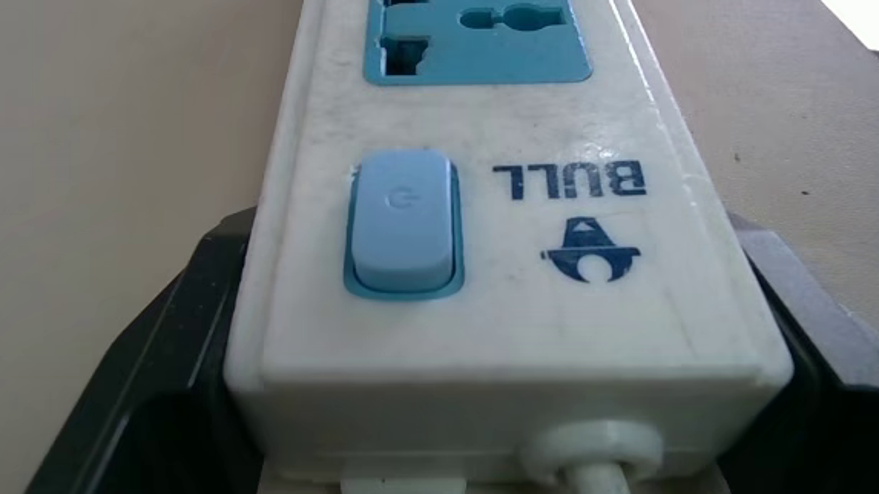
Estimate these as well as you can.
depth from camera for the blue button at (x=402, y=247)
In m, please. 0.063 metres
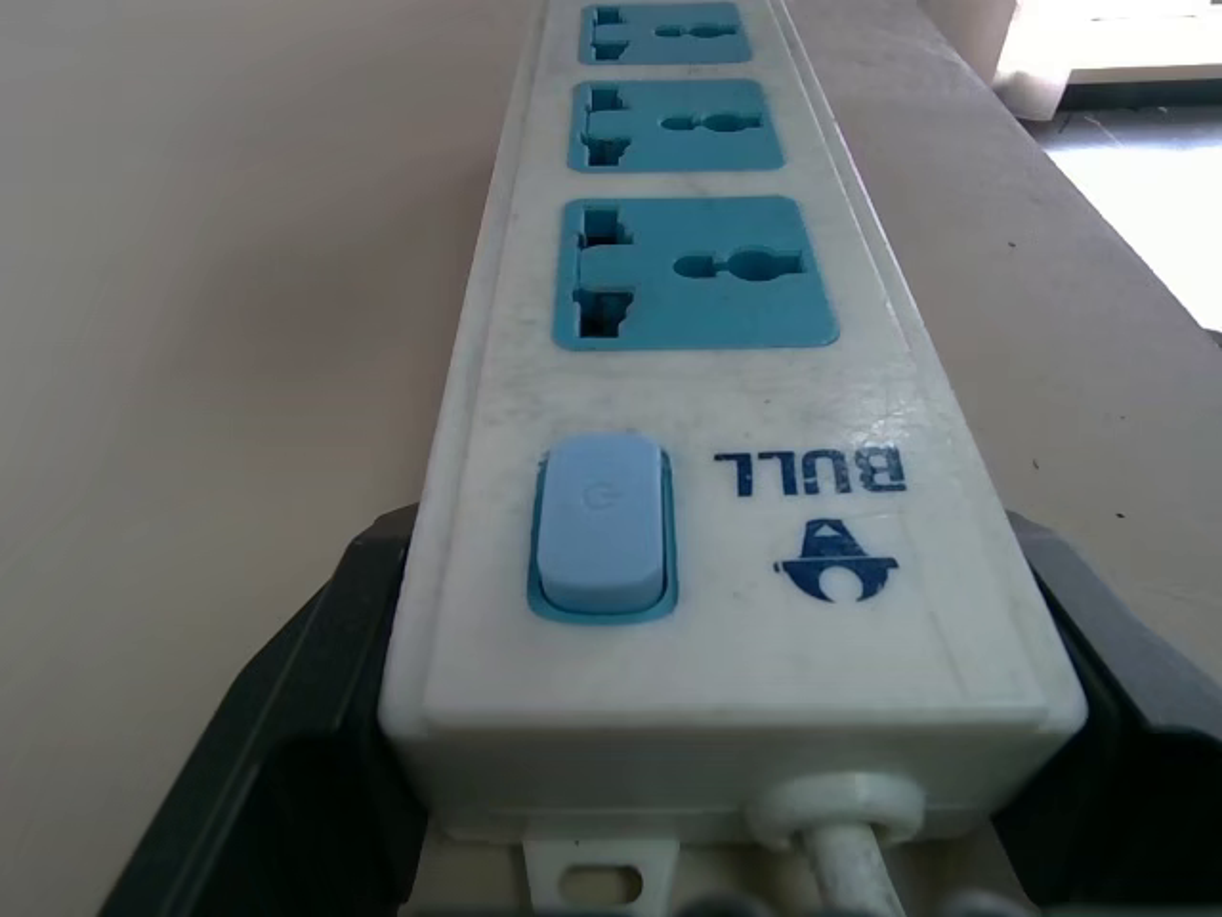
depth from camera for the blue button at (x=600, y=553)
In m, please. 0.063 metres
